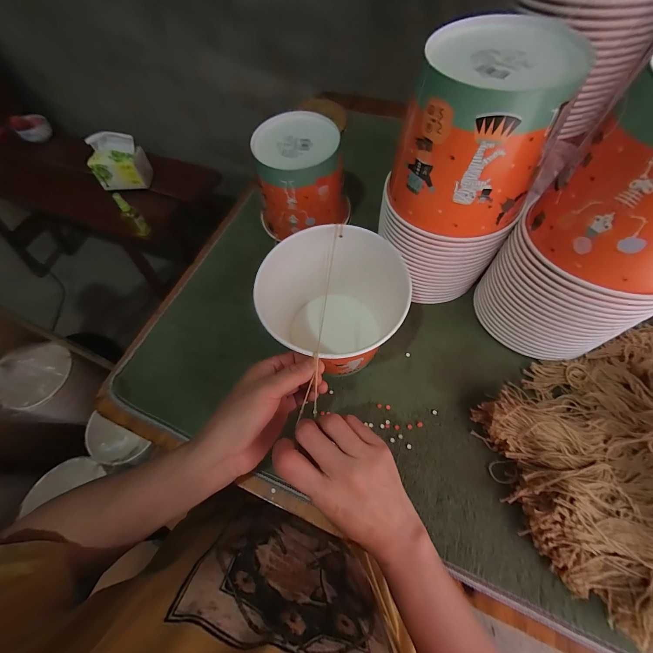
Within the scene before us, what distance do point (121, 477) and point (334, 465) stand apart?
19.3cm

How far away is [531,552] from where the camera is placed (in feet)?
0.981

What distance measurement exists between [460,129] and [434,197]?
65 millimetres

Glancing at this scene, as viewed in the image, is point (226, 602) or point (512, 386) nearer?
point (226, 602)

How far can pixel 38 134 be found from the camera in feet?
3.125

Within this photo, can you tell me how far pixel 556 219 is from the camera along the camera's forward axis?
27.1 cm

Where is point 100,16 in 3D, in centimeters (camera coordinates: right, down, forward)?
(-65.5, -89.7, 82.5)

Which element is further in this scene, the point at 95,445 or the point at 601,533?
the point at 95,445

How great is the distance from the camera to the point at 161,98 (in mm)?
1056

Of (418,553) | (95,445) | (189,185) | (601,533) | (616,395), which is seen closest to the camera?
(418,553)

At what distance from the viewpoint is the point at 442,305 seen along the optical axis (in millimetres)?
431

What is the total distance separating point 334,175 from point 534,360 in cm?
38.6

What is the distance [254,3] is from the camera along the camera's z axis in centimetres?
67.9

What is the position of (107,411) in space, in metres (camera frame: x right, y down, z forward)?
(-0.305, 0.118, 0.396)

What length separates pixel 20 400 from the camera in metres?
0.633

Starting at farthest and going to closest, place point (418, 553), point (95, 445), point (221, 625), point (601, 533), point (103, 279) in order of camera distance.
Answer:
point (103, 279), point (95, 445), point (601, 533), point (418, 553), point (221, 625)

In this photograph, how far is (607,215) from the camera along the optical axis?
0.761 ft

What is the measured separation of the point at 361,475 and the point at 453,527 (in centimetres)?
18.0

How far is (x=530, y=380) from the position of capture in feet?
1.239

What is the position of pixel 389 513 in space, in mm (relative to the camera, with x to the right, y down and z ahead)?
(51, 153, 233)

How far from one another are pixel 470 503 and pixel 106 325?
1.555m

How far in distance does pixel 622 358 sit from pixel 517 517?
23.7 cm

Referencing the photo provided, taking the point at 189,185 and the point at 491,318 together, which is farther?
the point at 189,185
